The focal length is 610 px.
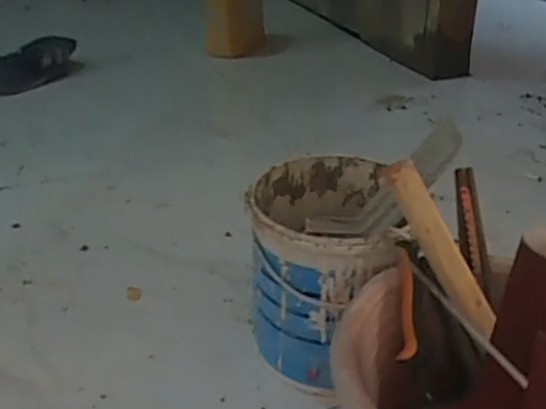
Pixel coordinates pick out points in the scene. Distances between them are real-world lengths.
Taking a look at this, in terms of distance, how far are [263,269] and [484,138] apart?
91.1 cm

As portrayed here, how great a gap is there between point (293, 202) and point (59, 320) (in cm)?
30.7

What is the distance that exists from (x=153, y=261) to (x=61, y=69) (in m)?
0.881

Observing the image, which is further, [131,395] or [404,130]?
[404,130]

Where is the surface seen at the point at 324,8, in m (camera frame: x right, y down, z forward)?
(0.168, -0.638, 1.948)

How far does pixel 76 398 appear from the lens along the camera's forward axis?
0.636m

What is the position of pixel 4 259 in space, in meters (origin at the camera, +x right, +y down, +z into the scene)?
(-0.367, 0.075, 0.855)

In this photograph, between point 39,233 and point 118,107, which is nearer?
point 39,233

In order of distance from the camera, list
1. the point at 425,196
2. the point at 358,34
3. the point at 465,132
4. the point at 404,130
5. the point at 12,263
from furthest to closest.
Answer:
the point at 358,34, the point at 465,132, the point at 404,130, the point at 12,263, the point at 425,196

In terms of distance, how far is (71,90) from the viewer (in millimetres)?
1383

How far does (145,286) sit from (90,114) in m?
0.658

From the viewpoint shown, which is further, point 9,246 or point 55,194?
point 55,194

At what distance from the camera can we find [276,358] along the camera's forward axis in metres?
0.633

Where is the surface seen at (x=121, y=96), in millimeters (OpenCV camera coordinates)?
(-336, -242, 1366)

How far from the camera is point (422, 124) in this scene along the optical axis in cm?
121.0

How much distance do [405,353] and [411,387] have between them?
0.091 ft

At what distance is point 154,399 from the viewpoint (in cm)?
62.4

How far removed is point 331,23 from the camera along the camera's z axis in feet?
6.461

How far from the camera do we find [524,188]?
1.003m

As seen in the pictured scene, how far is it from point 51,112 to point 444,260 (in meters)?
1.071

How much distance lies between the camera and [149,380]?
2.116ft

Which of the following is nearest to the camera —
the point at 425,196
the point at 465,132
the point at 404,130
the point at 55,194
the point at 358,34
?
the point at 425,196

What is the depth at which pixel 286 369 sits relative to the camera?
62.9cm
